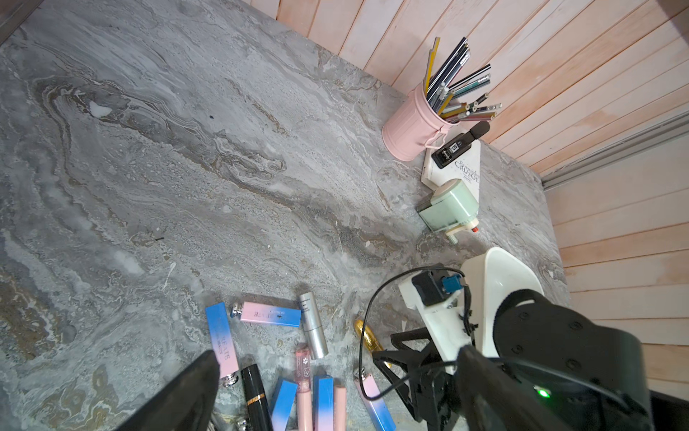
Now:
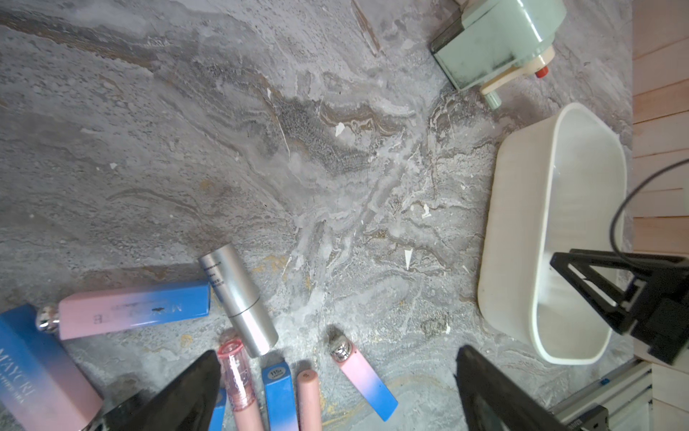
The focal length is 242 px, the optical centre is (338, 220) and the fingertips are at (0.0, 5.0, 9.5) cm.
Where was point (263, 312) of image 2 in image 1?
[322, 335]
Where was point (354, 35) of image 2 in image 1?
[377, 201]
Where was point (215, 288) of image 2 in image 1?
[303, 312]
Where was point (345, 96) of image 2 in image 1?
[371, 228]
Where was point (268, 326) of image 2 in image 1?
[323, 343]
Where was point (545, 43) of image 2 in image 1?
[472, 216]
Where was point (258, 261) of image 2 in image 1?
[320, 307]
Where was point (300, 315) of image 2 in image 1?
[338, 346]
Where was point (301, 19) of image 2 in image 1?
[354, 193]
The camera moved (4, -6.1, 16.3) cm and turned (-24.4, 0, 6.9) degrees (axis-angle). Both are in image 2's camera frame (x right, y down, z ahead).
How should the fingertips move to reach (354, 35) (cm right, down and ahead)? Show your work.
Match in image 1: (377, 201)
Lens distortion: small, but non-square pixels can throw off triangulation
Depth ~ 21.1 cm
Right of the camera ~ 1.4 cm
Down from the camera ~ -15.1 cm
From the fingertips = (right, down, depth) - fingertips = (1.4, -15.1, 21.1) - (0.0, 5.0, 9.5) = (1.4, -20.1, 11.6) cm
Between the fingers? no
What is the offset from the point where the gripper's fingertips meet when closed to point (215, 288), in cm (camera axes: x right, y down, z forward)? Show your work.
Match in image 1: (303, 312)
Lens distortion: small
Without the rotation = (303, 312) rotated by (24.4, 0, -6.9) degrees = (310, 208)
Parallax in x = 310 - 215 = 95 px
Pixels from centre = 310 - 338 = -28 px
Depth = (focal length * move right - pixels from centre * move ahead) / parallax = (242 * 4 - (-28) * 16.3) / 95 = (968 - (-456.4)) / 95 = 1424.4 / 95 = 15.0 cm
Right of the camera ~ -7.7 cm
Down from the camera ~ 3.9 cm
From the fingertips = (right, down, depth) - fingertips = (-7.7, 3.9, 15.0) - (0.0, 5.0, 9.5) = (-7.7, -1.1, 5.5) cm
Between the fingers? no
